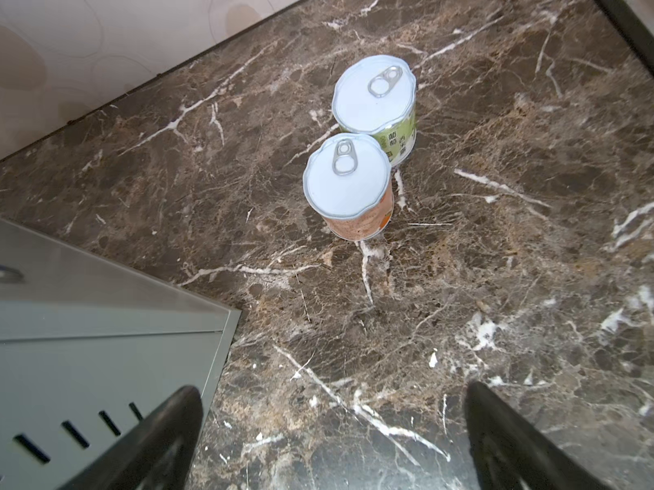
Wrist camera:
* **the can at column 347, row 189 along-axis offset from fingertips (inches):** 6.3
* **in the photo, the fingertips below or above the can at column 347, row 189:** below
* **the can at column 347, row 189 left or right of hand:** right
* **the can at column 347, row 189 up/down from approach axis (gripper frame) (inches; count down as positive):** -0.8
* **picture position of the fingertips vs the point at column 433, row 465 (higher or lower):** higher
